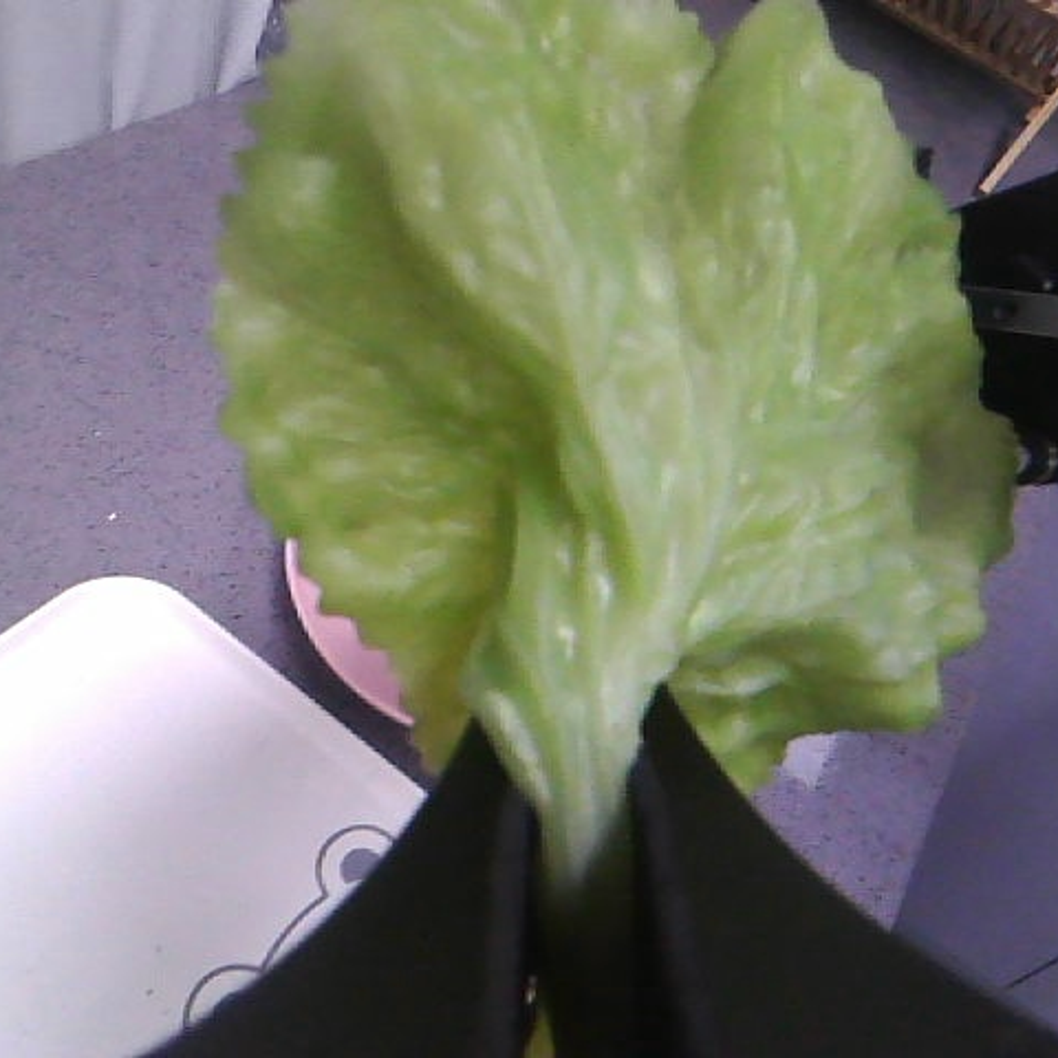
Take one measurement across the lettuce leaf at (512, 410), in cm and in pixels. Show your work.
Actual size ≈ 8.5 cm
Endpoints: (276, 524), (941, 203)
Apparent size = √((941 - 276)² + (524 - 203)²) = 738 px
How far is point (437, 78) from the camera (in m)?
0.099
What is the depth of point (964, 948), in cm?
132.7
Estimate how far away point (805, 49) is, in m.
0.118
